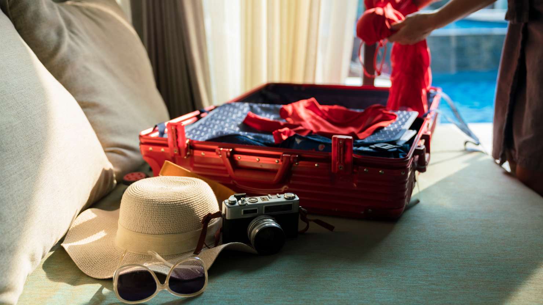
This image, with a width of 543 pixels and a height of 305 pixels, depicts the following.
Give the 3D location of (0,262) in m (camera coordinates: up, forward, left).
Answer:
(-0.17, 0.64, 0.41)

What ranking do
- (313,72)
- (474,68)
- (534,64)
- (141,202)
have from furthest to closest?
(474,68) > (313,72) > (534,64) > (141,202)

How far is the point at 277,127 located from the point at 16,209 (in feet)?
2.21

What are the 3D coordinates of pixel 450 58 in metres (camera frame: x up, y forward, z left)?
(1.12, 4.97, -2.14)

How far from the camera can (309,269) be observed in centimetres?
78

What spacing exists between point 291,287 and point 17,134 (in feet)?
1.85

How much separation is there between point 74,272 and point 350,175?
59cm

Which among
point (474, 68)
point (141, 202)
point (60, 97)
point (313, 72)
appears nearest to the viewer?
point (141, 202)

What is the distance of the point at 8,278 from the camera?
2.09 feet

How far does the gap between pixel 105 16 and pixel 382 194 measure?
1.05m

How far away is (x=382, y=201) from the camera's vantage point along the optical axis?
0.93 metres

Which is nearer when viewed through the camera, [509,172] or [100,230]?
[100,230]

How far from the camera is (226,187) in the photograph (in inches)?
40.6

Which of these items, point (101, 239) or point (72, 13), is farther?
point (72, 13)

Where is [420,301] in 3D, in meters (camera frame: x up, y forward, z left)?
(-0.25, 0.69, -0.25)

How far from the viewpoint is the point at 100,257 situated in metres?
0.79

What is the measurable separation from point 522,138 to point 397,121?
0.36 meters

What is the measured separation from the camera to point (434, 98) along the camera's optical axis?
4.84 ft

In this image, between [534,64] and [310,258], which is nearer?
[310,258]

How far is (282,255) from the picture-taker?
83 cm

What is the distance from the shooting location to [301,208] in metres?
0.90

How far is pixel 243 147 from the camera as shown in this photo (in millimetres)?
1004

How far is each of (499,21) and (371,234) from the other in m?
5.28
